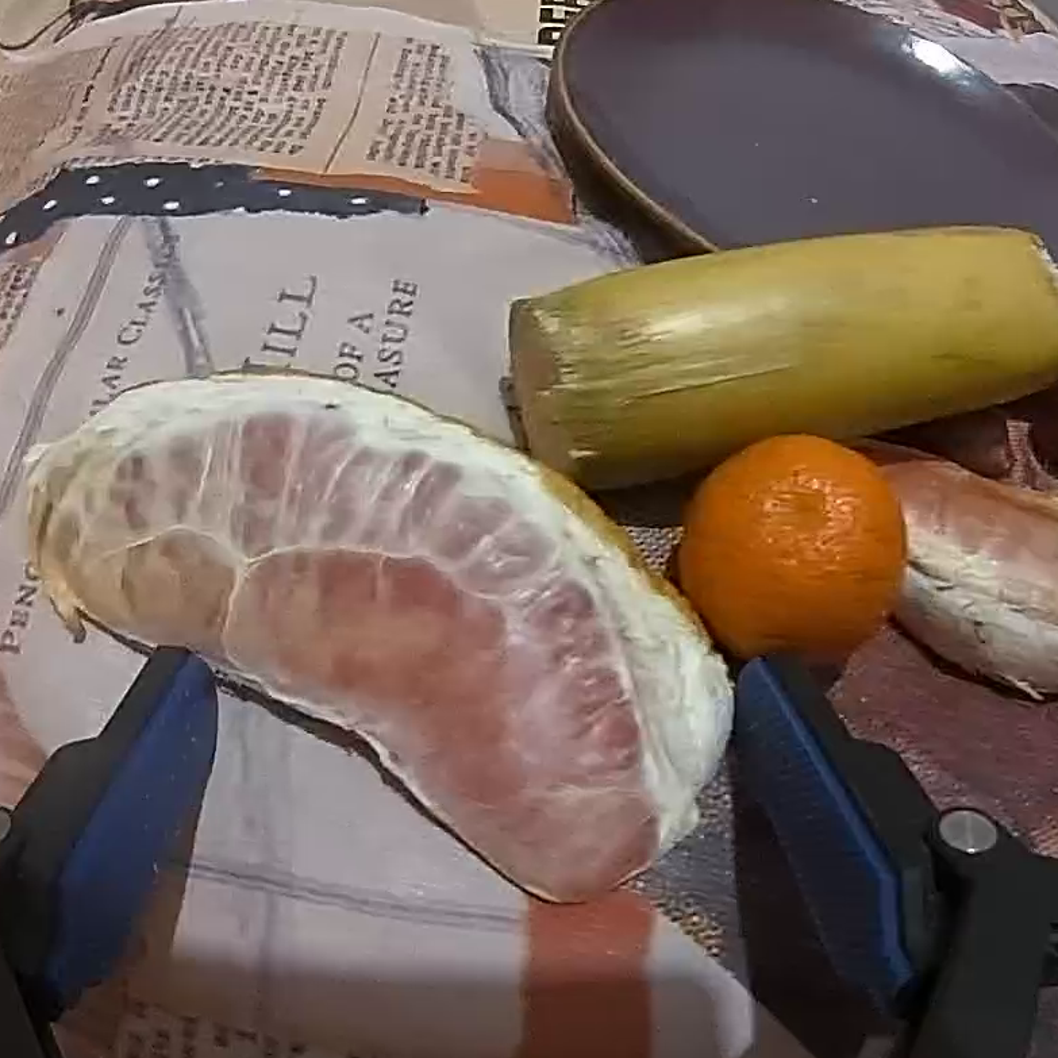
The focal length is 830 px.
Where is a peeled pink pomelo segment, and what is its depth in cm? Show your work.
Pixel: (370, 574)
Edges: (314, 718), (482, 436)
Size in pixels = sqrt((482 - 314)**2 + (718 - 436)**2) = 328 px
True size ~ 4.6 cm
Distance from the camera = focal length * true size / size in pixels = 830 * 4.6 / 328 = 11.6 cm
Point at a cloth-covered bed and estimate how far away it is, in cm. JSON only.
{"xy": [208, 142], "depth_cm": 19.6}
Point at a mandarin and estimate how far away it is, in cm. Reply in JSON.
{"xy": [789, 547], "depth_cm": 11.5}
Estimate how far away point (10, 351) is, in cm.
14.8
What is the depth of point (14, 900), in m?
0.062
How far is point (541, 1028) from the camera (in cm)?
8.8
